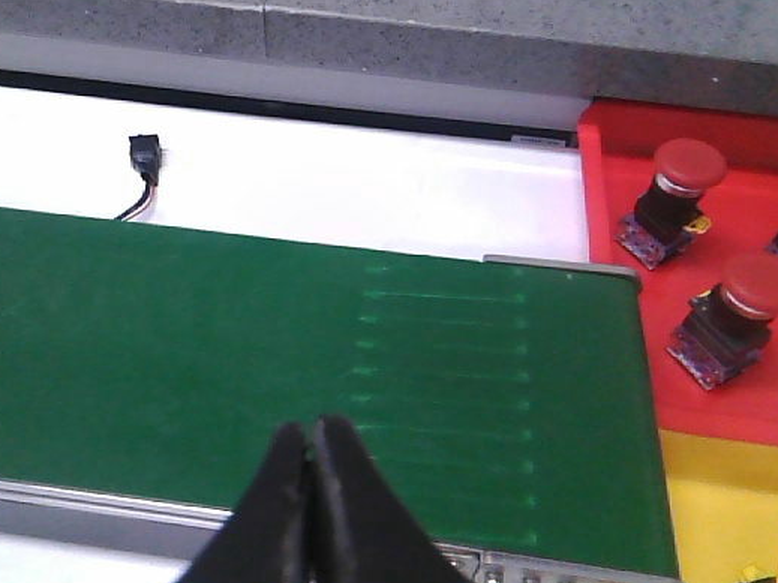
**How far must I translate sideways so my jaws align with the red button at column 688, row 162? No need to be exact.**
It's 20 cm to the right.

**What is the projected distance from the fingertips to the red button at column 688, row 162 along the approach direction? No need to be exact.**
Something like 31 cm.

